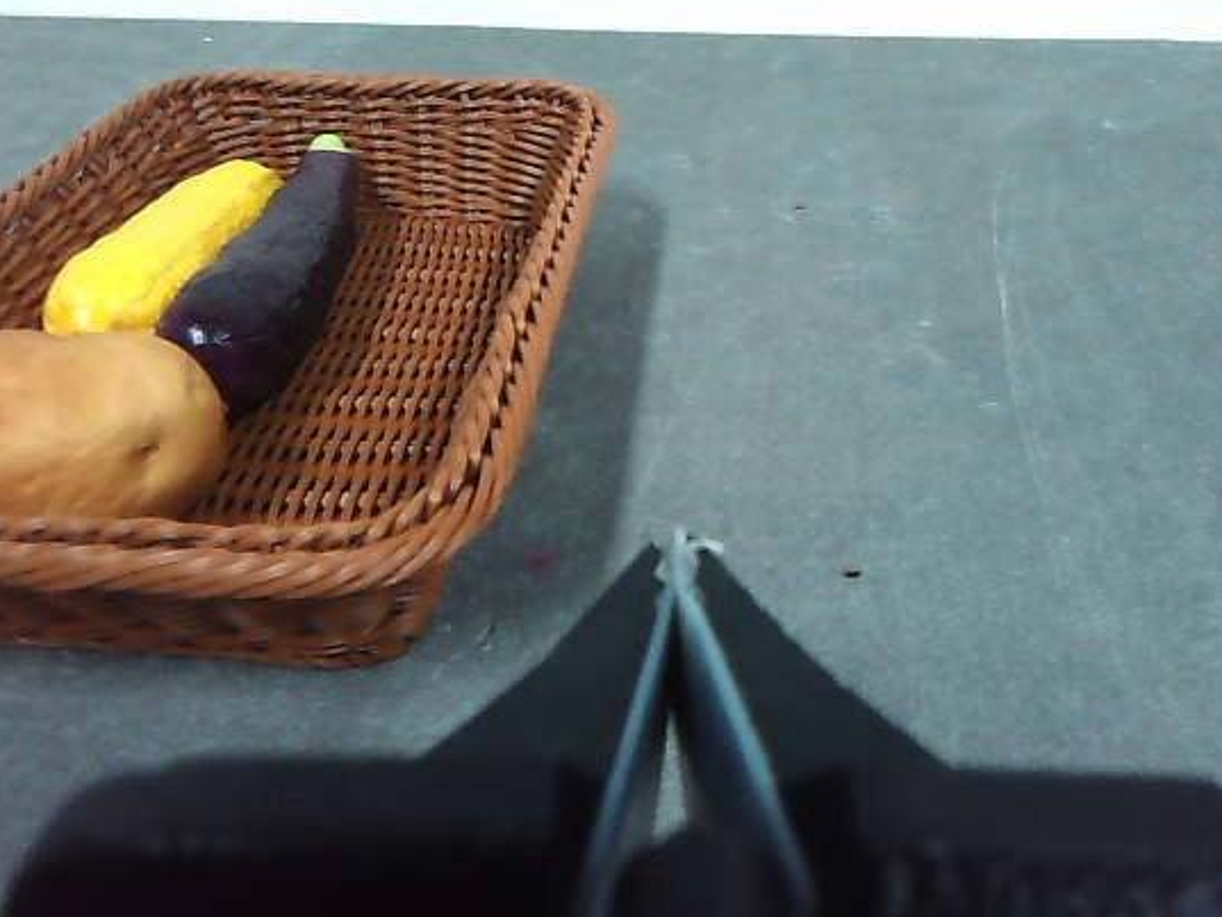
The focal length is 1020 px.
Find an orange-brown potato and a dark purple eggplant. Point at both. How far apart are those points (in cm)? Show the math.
Orange-brown potato: at (71, 424), depth ≈ 24.4 cm
Dark purple eggplant: at (271, 281), depth ≈ 32.4 cm
Difference in the image plane ≈ 4.3 cm
Depth difference = 32.4 − 24.4 = 8.0 cm
Total distance = √(difference in the image plane² + depth difference²) = √(4.3² + 8.0²) = 9.1 cm
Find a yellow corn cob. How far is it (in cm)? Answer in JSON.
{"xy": [160, 244], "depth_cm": 33.7}
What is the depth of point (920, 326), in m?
0.408
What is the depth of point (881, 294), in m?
0.428
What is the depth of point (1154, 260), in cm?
45.7
